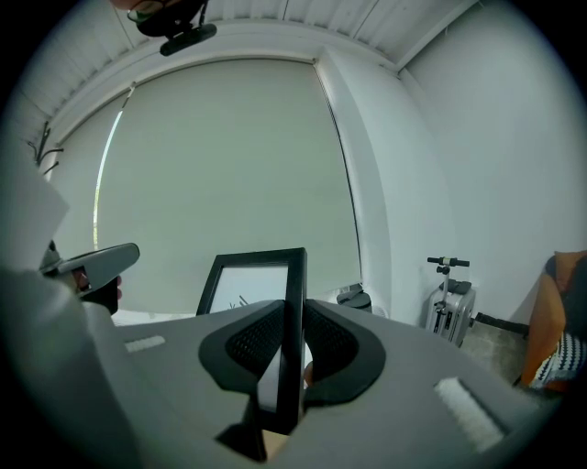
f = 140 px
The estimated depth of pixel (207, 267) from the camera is 57.6 centimeters.
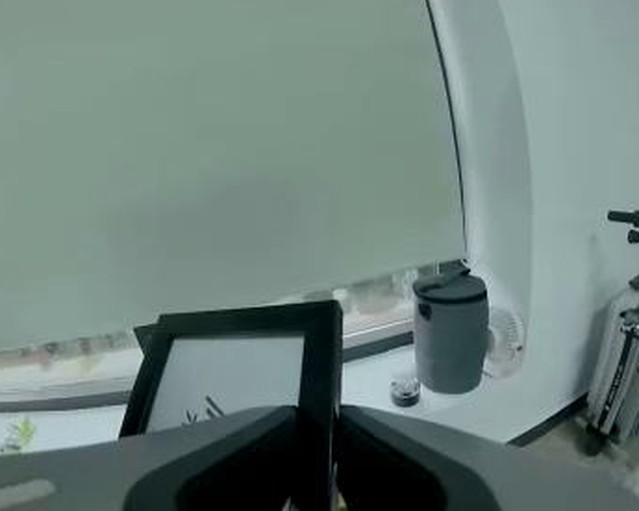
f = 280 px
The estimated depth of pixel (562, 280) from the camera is 59.7 centimeters.
